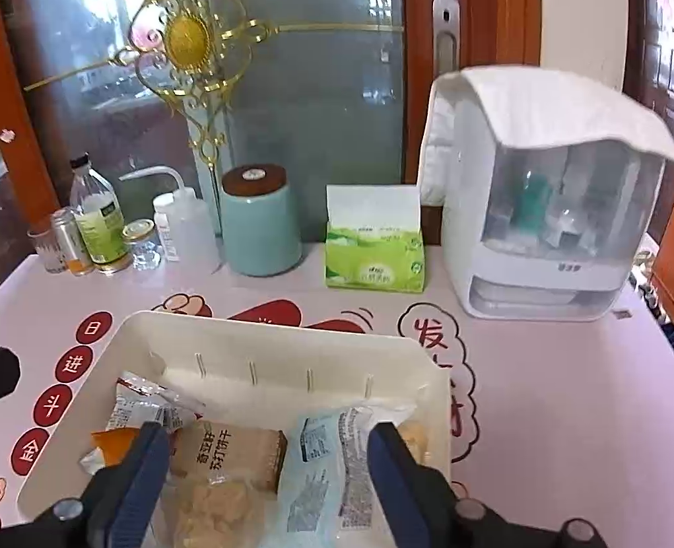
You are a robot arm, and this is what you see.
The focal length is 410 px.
### How much distance separates the camera from the point at 53,455? Use inches. Answer in a sentence.
The point at 53,455 lies at roughly 9.6 in from the camera.

### does the point at 545,338 sit further than 30 in away from the lens
Reply YES or NO.
NO

### does the point at 535,537 exceed 1 in in distance from the camera
Reply YES or NO.
YES

### What's the z-distance of the point at 220,520 from the camera? Use inches. Answer in a sentence.
From where the picture was taken, the point at 220,520 is about 10.3 in away.

### Please verify whether the lens is less than 5.9 in from the point at 496,112. Reply YES or NO.
NO

### what depth is the point at 309,65 at
Use inches. Answer in a sentence.
The range from the camera to the point at 309,65 is 19.9 in.

### How far is the point at 360,511 from where the picture was taken? Use inches. Answer in a sentence.
The image puts the point at 360,511 at a depth of 9.6 in.

